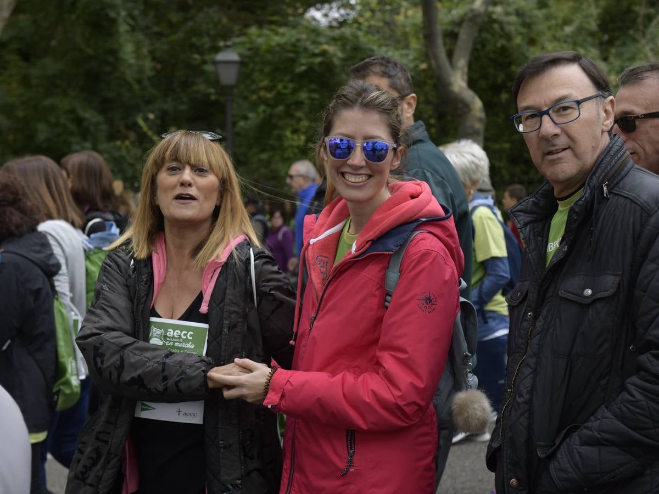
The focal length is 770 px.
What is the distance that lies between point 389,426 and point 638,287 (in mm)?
811

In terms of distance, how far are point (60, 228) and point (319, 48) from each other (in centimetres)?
912

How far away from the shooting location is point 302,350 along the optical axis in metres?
2.52

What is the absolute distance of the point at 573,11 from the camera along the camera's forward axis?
51.8 feet

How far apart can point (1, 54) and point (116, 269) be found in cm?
1588

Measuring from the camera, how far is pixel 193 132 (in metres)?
3.02

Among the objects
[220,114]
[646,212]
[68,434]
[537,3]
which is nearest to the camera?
[646,212]

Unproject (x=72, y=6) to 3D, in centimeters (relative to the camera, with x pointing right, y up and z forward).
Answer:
(-496, 464, 1484)

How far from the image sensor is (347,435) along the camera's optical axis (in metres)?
2.36

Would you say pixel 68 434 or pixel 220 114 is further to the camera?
pixel 220 114

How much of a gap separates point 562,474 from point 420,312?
586 millimetres

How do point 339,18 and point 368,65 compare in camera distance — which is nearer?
point 368,65

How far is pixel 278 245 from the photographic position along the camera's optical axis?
417 inches

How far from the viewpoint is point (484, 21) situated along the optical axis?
13886 mm

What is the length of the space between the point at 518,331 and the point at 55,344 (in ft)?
9.60

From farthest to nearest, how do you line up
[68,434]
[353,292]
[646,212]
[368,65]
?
[68,434], [368,65], [353,292], [646,212]

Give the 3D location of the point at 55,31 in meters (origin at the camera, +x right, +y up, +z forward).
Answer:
(-5.42, 4.28, 15.22)

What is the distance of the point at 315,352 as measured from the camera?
241 cm

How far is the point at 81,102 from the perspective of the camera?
15.1 meters

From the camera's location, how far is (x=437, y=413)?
8.40 ft

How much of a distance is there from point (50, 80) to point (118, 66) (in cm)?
135

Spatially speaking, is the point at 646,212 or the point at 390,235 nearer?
the point at 646,212

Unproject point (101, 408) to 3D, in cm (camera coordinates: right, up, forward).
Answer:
(-81, -57, 273)
